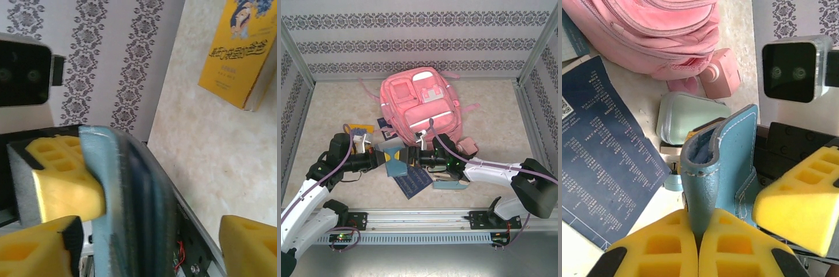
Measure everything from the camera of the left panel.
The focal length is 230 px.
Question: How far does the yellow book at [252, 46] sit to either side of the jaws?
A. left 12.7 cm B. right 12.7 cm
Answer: B.

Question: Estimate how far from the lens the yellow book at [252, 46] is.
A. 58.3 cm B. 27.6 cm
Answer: B.

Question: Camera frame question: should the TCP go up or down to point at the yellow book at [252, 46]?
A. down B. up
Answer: B.

